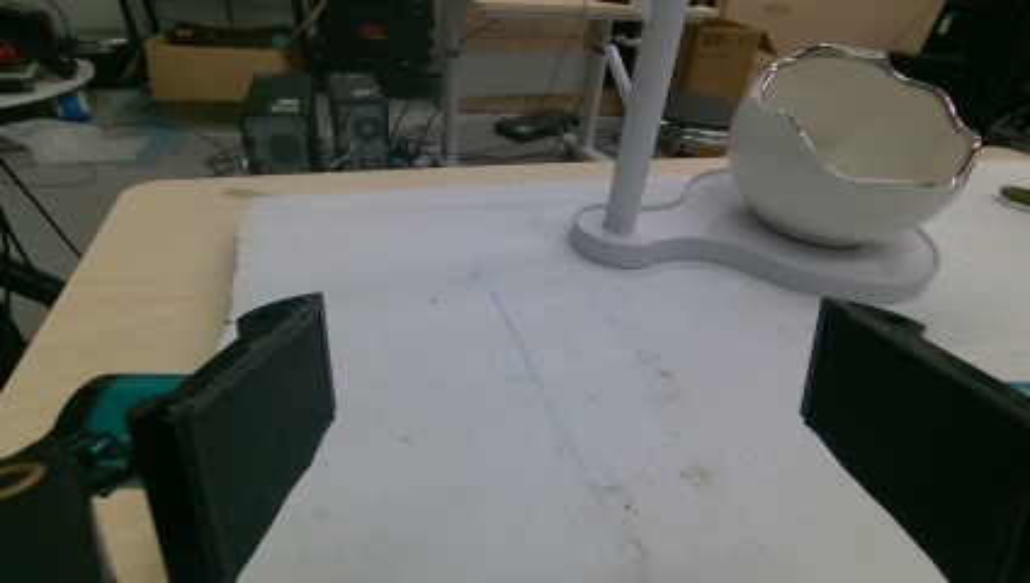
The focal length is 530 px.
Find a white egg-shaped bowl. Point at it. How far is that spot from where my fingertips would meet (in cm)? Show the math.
Where the fingertips would meet: at (563, 320), depth ≈ 11.2 cm
White egg-shaped bowl: at (853, 154), depth ≈ 36.9 cm
Forward = object depth - fingertip depth = 36.9 - 11.2 = 25.7 cm
Right of the fingertips ≈ 23.0 cm
Down from the fingertips ≈ -10.2 cm
Distance = √(forward² + right² + down²) = √(25.7² + 23.0² + (-10.2)²) = 36.0 cm
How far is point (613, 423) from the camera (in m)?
0.216
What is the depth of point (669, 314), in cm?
28.2
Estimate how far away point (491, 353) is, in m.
0.244
